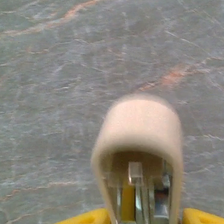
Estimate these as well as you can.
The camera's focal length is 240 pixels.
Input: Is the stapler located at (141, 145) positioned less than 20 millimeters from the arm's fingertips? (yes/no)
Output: no
